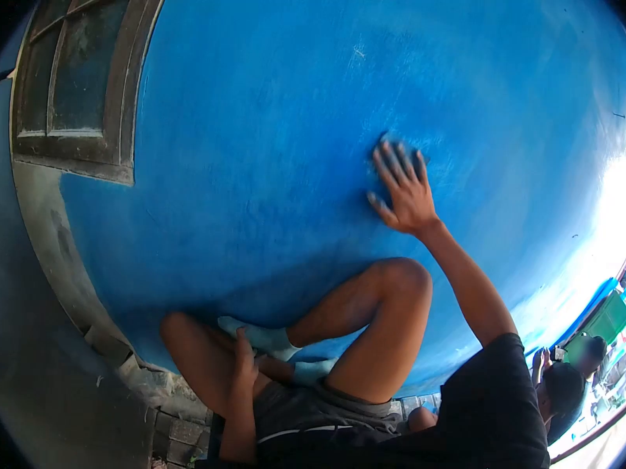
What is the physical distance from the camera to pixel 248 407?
0.38 metres

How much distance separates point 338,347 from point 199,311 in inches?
16.19

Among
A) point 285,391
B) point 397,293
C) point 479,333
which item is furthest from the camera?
point 285,391

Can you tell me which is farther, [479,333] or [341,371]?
[341,371]

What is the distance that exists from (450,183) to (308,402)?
53.2 centimetres

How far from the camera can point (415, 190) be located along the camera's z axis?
38.2 centimetres

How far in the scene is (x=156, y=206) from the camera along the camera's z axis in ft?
1.39

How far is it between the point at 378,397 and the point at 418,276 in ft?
0.92

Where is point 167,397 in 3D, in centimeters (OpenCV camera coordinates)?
(-65.6, 72.4, 73.8)

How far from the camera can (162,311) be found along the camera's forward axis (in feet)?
1.86

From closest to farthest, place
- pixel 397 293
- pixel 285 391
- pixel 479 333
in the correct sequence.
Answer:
pixel 479 333
pixel 397 293
pixel 285 391

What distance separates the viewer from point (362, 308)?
0.46m

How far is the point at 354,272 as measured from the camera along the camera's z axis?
1.690 ft

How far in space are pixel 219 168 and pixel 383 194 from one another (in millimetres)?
290

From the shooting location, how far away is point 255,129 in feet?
1.17

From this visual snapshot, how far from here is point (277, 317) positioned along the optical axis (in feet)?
1.91

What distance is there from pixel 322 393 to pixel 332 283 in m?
0.26

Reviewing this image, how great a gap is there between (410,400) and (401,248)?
1041mm

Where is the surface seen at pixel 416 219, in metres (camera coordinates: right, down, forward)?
(0.180, -0.026, 0.393)

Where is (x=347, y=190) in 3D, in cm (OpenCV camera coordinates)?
(6.1, -7.7, 41.3)

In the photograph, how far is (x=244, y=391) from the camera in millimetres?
397

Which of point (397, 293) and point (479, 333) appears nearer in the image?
point (479, 333)
